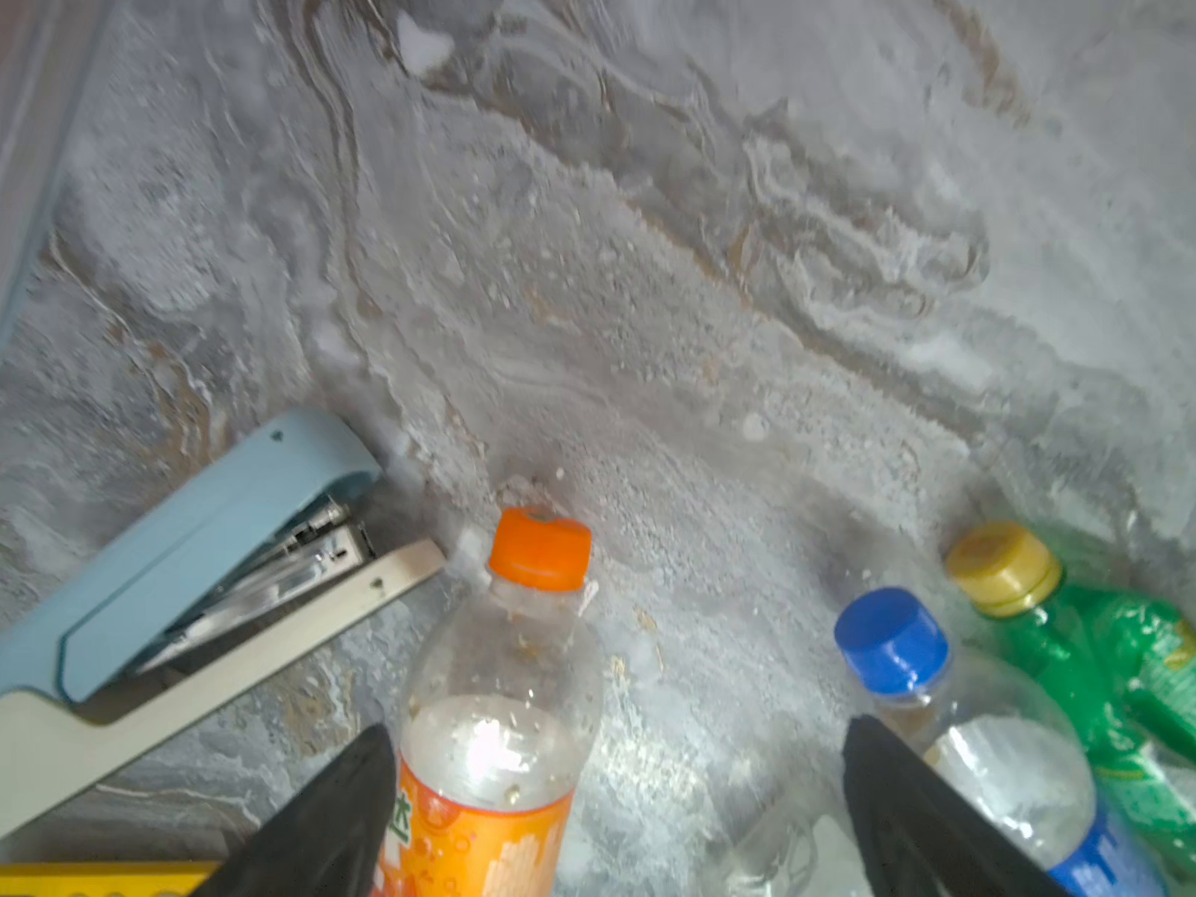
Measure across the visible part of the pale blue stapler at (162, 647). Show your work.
Real span ~ 5.6 cm
Opposite edges: (101, 551), (204, 714)
Span in the image = sqrt((204 - 101)**2 + (714 - 551)**2) = 193 px
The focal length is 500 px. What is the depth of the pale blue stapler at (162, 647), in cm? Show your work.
Distance = focal length * real span / span in the image = 500 * 5.6 / 193 = 14.5 cm
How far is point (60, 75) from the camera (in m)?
0.179
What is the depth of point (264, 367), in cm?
18.5
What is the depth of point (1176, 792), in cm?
16.0
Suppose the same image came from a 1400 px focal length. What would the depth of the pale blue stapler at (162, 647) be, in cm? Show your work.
Distance = focal length * real span / span in the image = 1400 * 5.6 / 193 = 40.6 cm
